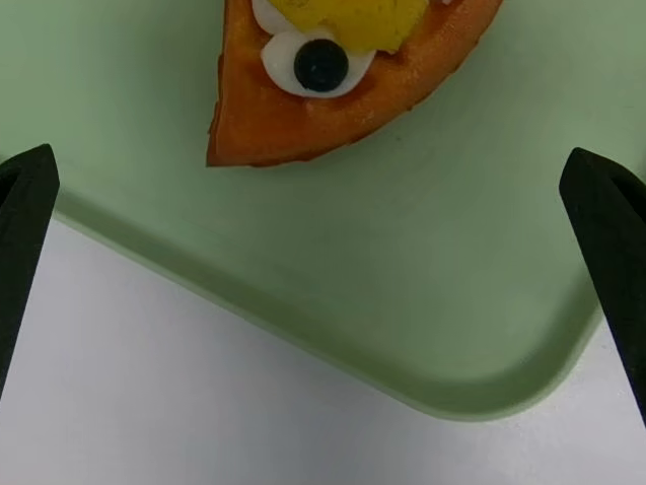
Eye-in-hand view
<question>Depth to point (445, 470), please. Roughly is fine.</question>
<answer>23 cm.</answer>
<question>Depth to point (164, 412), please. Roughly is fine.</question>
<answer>24 cm.</answer>
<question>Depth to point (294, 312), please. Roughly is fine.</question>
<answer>22 cm.</answer>
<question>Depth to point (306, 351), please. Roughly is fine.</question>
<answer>22 cm.</answer>
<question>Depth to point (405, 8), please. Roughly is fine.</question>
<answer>16 cm.</answer>
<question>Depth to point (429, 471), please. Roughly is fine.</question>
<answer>23 cm.</answer>
